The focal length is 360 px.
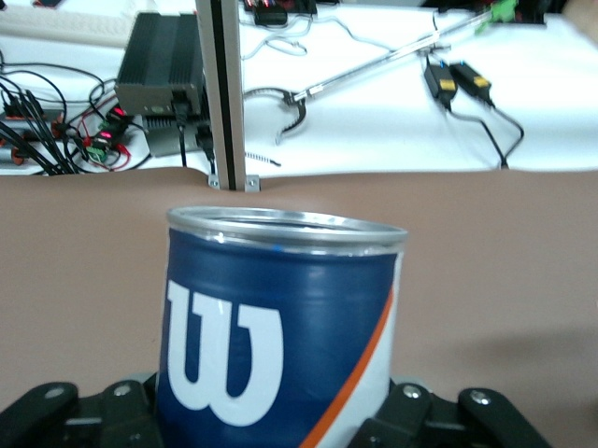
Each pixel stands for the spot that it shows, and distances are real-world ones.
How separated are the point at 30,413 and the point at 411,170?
2.045 feet

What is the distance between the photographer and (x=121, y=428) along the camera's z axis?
86mm

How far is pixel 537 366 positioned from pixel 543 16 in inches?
43.46

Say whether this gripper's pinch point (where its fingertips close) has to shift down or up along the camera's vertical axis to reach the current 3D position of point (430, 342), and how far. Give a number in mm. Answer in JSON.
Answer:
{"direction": "down", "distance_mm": 79}

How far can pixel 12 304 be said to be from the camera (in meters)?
0.426

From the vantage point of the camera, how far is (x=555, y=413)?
0.408m

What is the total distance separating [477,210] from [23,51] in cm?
94.5

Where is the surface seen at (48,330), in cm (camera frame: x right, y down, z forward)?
(-29.2, 11.8, 41.2)

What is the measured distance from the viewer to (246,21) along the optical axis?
0.916 meters

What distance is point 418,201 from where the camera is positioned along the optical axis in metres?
0.585

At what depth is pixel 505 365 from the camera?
0.436 metres

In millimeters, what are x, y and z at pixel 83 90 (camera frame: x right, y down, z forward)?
(-422, -267, 693)

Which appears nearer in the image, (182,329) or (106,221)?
(182,329)

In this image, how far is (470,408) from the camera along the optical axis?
0.343 feet

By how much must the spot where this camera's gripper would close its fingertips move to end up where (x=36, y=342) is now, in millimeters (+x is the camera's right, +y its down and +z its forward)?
(-288, 66, 239)

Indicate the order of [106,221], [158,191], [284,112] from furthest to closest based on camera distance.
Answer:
[284,112]
[158,191]
[106,221]

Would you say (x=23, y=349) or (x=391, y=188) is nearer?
(x=23, y=349)

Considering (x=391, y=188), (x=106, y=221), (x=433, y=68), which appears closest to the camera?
(x=106, y=221)

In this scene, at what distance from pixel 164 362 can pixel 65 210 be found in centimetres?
51.5

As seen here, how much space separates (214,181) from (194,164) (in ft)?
0.249

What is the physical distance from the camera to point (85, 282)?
452 mm

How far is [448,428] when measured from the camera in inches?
4.00

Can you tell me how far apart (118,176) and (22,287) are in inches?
7.81

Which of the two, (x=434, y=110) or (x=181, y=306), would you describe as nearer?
(x=181, y=306)

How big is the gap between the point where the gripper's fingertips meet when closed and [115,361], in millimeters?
318

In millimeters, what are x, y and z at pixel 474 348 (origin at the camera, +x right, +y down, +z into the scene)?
(214, 150, 446)

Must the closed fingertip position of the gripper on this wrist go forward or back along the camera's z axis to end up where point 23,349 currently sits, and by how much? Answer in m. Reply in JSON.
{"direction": "forward", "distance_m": 0.234}
